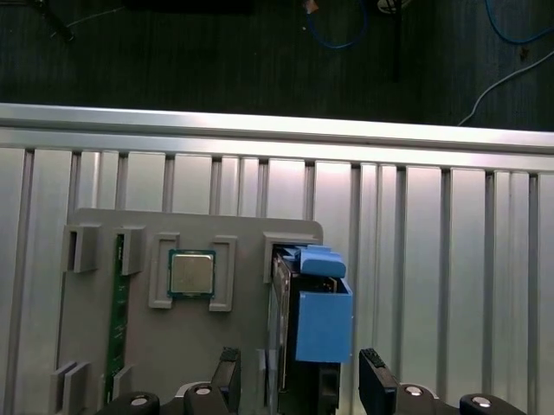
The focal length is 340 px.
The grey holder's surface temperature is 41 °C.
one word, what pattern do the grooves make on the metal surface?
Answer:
Stripes
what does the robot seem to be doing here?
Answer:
It seems to be handling computer parts held in a grey tray, maybe for a PC assembly.
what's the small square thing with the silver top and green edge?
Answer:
It's a computer processor chip.
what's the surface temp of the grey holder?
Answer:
The grey holder's surface is at 41 °C.
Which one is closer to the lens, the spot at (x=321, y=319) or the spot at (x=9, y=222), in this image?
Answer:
The spot at (x=321, y=319).
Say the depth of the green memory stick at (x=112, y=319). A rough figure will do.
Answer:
10 inches.
